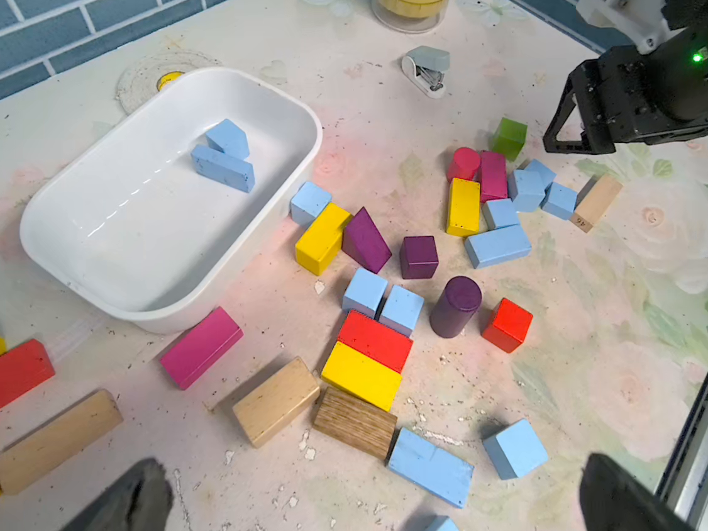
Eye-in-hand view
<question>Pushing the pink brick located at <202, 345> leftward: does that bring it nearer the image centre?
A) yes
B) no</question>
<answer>B</answer>
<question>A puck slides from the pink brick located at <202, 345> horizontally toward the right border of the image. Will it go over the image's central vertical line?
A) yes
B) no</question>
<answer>A</answer>
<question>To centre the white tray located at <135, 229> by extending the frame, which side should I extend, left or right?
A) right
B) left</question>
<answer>B</answer>
